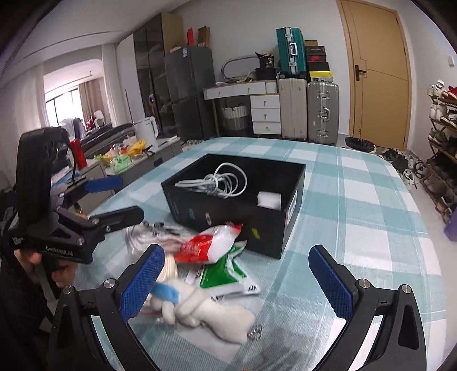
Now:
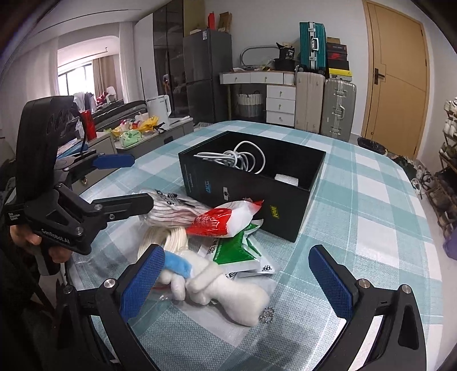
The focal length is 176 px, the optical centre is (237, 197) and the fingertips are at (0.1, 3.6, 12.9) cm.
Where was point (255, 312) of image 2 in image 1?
[242, 331]
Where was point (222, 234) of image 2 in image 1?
[205, 260]
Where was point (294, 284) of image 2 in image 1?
[281, 300]
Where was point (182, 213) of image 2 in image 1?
[168, 241]
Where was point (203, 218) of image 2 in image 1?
[187, 245]
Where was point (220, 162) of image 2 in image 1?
[200, 189]
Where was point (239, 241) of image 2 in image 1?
[222, 265]
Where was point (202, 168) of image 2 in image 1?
[183, 197]
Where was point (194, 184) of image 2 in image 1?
[179, 211]
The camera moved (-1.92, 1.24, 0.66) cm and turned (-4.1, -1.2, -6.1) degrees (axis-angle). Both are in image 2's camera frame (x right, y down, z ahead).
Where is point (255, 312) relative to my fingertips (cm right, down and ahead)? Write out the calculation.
Same point in image 1: (242, 331)
Lens distortion: too large to triangulate
Depth by eye ≈ 11.6 cm
Right of the camera ≈ 1.5 cm
Down from the camera ≈ 9.1 cm
Offset = (right, down, depth) − fingertips = (1.5, 9.1, 11.6) − (0.1, 3.6, 12.9) = (1.4, 5.5, -1.3) cm
Between the fingers? no
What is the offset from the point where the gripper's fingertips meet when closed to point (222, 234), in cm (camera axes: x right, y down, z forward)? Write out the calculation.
Same point in image 1: (205, 260)
Lens distortion: too large to triangulate
Depth by eye ≈ 15.4 cm
Right of the camera = (x − centre x) × depth / focal length = (222 − 237) × 15.4 / 176 = -1.3 cm
Down from the camera = (y − centre y) × depth / focal length = (234 − 197) × 15.4 / 176 = 3.2 cm
Offset = (right, down, depth) − fingertips = (-1.3, 3.2, 15.4) − (0.1, 3.6, 12.9) = (-1.4, -0.4, 2.5) cm
Between the fingers? no
